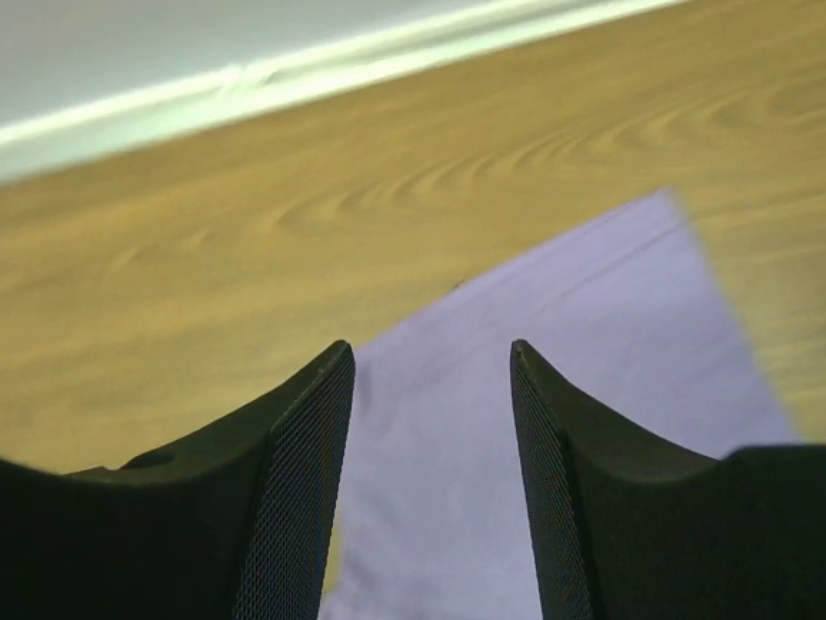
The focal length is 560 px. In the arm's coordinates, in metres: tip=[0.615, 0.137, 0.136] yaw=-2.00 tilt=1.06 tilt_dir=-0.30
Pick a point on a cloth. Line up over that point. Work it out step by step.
Cloth: at (616, 299)
Spot straight below the gripper: (496, 363)
Offset right in the picture: about 0.055 m
Offset up in the picture: about 0.027 m
Picture right, in the arm's axes = (cos(yaw), sin(yaw)) = (cos(-2.00), sin(-2.00)) = (-0.416, -0.909)
Picture up, in the arm's axes = (-sin(yaw), cos(yaw)) = (0.909, -0.416)
Move = offset right * picture right + offset up * picture up = 0.055 * (-0.416, -0.909) + 0.027 * (0.909, -0.416) = (0.002, -0.061) m
Target = tip + move = (0.615, 0.137) + (0.002, -0.061) = (0.617, 0.076) m
Length of the move = sqrt(0.002^2 + (-0.061)^2) = 0.061 m
Lined up before moving (within 0.02 m)? 0.061 >= 0.02, so no
